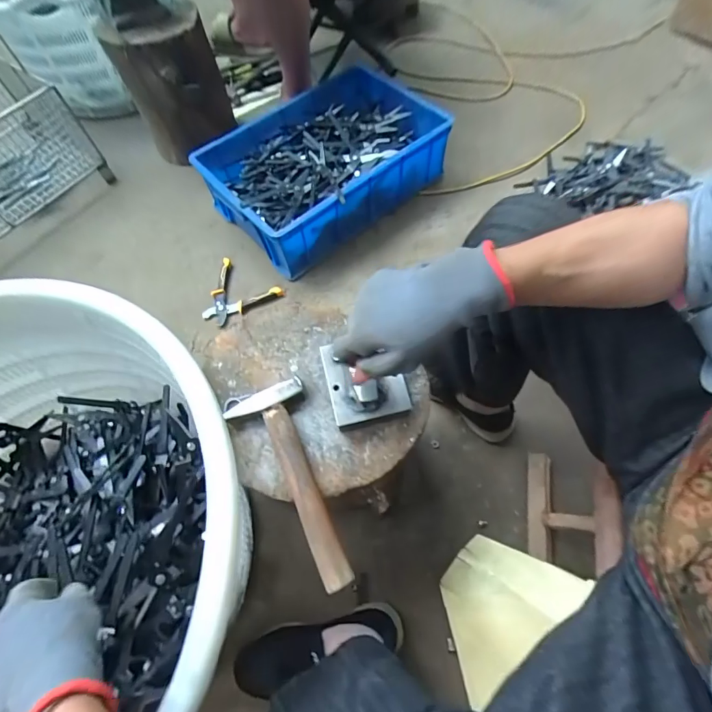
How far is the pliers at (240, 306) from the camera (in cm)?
88.3
